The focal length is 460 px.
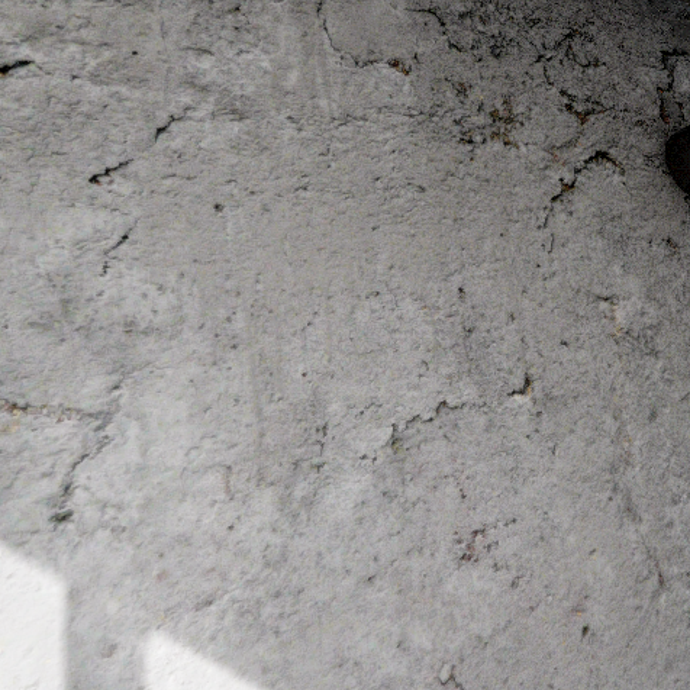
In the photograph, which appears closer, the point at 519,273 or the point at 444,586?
the point at 444,586

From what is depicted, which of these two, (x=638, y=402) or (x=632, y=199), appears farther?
(x=632, y=199)

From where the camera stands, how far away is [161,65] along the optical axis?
245cm

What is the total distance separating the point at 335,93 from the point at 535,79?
1.62m

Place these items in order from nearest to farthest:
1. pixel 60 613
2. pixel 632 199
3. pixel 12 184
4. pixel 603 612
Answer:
pixel 60 613, pixel 12 184, pixel 603 612, pixel 632 199

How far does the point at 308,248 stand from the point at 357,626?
189 cm

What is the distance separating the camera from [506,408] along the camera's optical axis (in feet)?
8.79

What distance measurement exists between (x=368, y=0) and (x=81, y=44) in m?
1.72

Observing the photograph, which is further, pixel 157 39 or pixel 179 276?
pixel 157 39

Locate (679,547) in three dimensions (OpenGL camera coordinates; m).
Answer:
(2.18, -1.31, -2.87)

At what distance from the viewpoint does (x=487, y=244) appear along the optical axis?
2858 mm

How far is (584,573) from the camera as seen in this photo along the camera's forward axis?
8.64 ft

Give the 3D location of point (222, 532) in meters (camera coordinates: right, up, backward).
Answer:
(-0.53, -0.83, -2.13)

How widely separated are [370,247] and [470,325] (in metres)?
0.75

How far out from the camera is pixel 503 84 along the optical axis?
3.15 meters

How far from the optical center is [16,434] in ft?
6.52

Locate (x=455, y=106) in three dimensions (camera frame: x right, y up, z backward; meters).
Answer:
(0.74, 1.58, -2.99)

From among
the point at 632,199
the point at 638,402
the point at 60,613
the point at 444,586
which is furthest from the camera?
the point at 632,199

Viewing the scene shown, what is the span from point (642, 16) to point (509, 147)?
227 cm

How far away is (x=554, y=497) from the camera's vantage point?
2.66 meters

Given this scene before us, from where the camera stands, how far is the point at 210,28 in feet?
8.42

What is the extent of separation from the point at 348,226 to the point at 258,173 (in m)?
0.55

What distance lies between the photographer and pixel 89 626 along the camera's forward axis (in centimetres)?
194
